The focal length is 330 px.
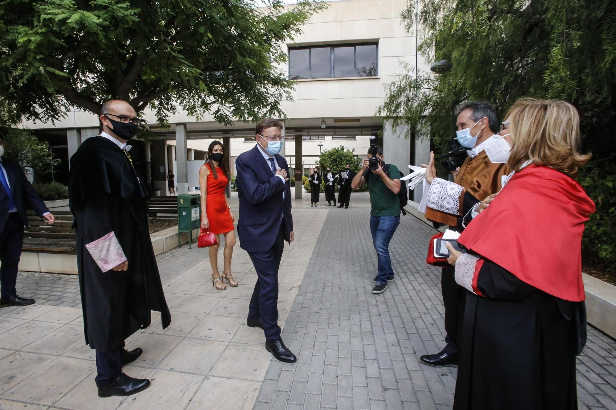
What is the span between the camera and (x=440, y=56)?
812 centimetres

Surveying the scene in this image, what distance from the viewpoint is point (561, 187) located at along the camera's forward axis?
1328mm

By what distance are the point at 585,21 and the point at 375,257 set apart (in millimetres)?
4514

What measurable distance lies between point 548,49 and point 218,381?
564 cm

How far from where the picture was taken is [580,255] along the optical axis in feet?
4.55

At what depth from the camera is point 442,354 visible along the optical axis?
284 centimetres

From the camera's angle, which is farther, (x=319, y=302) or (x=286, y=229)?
(x=319, y=302)

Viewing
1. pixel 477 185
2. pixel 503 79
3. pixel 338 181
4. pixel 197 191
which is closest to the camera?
pixel 477 185

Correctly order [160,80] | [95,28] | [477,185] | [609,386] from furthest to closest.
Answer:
[160,80], [95,28], [609,386], [477,185]

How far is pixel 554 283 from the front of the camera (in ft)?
4.31

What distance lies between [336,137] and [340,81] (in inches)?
970

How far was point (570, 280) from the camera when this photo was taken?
1.34 m

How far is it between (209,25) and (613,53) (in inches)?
217

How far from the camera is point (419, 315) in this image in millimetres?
3865

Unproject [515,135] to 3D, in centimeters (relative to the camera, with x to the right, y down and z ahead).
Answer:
(96, -32, 153)

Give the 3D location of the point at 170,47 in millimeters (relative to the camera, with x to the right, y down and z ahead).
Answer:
(-2257, -2593, 5441)

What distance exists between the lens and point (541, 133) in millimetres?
1434

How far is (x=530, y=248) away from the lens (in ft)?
4.28

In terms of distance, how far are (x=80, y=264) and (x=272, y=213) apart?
4.89 ft

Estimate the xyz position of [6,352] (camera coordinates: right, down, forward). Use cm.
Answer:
(-275, 135, 303)

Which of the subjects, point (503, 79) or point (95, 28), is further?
point (503, 79)

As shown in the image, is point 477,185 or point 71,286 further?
point 71,286

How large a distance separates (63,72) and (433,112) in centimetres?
833
